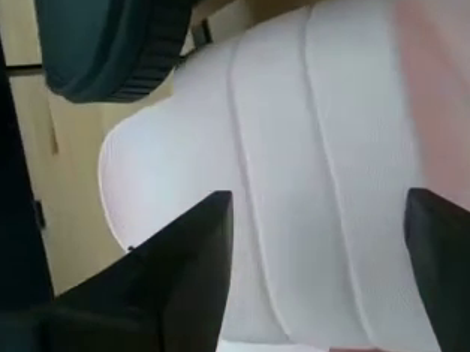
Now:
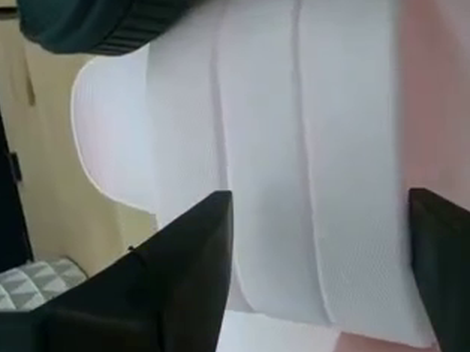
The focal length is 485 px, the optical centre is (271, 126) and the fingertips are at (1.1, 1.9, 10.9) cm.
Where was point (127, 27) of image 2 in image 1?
[137, 77]
